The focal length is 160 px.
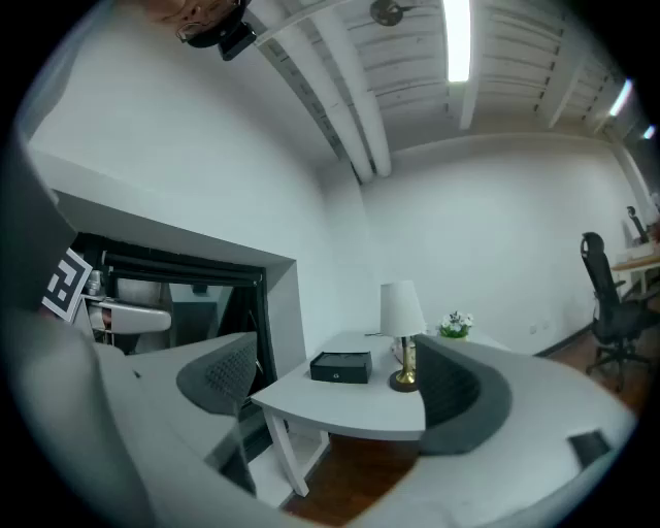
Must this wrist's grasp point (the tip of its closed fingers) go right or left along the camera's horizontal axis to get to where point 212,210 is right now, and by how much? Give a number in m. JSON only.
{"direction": "left", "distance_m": 0.450}

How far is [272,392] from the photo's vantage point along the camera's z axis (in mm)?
478

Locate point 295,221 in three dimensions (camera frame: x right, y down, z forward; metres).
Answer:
(-0.251, -0.278, 1.027)

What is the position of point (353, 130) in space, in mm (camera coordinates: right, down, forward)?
(170, -1070, 1038)

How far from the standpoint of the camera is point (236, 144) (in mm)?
627

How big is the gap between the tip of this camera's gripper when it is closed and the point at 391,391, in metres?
0.543

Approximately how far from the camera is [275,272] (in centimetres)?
100.4

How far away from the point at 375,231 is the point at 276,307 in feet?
3.876

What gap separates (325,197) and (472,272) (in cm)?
164.0

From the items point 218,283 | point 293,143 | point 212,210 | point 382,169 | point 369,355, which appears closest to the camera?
point 212,210

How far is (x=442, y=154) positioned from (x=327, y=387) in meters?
2.237

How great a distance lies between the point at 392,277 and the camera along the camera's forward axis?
56.33 inches

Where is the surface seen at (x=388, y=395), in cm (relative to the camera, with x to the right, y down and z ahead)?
(18.5, 44.0, 40.4)

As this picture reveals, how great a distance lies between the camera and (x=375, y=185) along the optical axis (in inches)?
63.79

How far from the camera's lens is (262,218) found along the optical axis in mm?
747

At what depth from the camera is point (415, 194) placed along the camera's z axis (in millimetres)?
1419

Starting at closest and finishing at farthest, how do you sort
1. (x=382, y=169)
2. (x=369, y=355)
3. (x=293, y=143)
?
(x=369, y=355) < (x=293, y=143) < (x=382, y=169)

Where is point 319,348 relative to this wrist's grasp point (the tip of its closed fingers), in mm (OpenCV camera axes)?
(-80, 519, 848)

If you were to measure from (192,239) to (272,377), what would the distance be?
95.8 centimetres

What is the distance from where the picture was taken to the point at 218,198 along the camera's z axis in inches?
20.53

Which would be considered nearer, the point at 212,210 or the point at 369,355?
the point at 212,210

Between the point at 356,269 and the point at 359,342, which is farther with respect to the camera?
the point at 356,269

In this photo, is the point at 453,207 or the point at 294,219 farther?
the point at 453,207

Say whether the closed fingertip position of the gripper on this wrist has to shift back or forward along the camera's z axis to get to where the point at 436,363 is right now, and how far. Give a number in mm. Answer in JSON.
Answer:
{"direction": "back", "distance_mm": 49}

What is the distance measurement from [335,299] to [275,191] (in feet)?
3.250

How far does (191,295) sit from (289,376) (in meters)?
1.299

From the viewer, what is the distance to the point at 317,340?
37.60 inches
